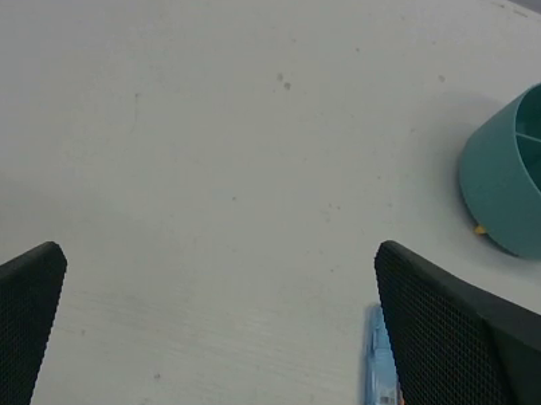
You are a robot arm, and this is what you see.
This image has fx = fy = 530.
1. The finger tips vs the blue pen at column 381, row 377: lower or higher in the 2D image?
Higher
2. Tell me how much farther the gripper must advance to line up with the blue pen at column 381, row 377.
Approx. 7.9 centimeters
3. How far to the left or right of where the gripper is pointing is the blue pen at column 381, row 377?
Right: 11.6 centimeters
